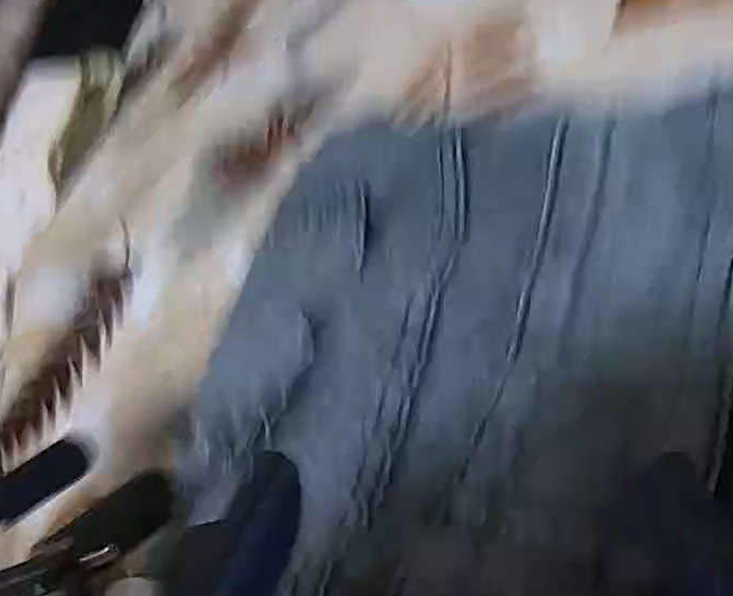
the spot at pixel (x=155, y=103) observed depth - 539 millimetres
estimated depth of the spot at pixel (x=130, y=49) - 732 millimetres
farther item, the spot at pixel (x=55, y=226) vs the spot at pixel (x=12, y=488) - The spot at pixel (x=55, y=226)
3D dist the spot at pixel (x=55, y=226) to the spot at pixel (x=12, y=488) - 282 millimetres
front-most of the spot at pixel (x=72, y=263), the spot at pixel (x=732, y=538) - The spot at pixel (x=732, y=538)
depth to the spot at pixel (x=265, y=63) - 499 millimetres
